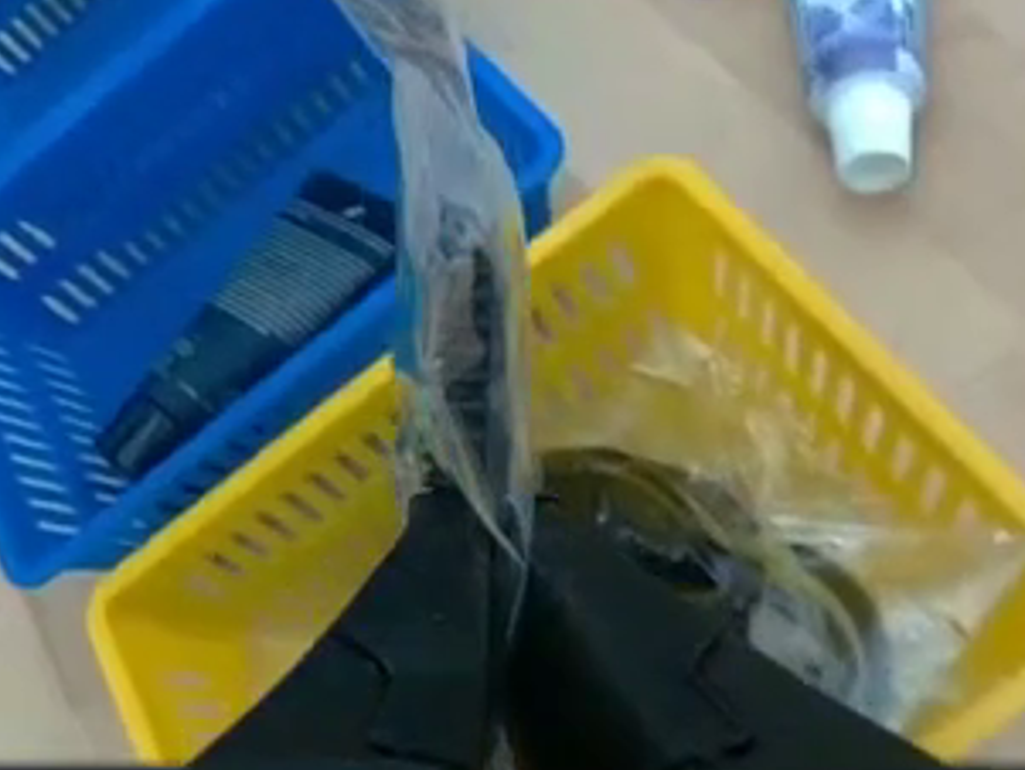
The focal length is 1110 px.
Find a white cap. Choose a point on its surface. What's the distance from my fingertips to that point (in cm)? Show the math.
Where the fingertips would meet: pixel (479, 537), depth ≈ 10.9 cm
White cap: pixel (870, 103), depth ≈ 23.7 cm
Forward = object depth - fingertip depth = 23.7 - 10.9 = 12.8 cm
Right of the fingertips ≈ 9.7 cm
Down from the fingertips ≈ -7.2 cm
Total distance = sqrt(forward^2 + right^2 + down^2) = sqrt(12.8^2 + 9.7^2 + (-7.2)^2) = 17.6 cm
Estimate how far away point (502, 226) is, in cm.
10.7
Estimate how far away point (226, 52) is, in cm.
29.5
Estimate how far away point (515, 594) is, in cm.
8.6
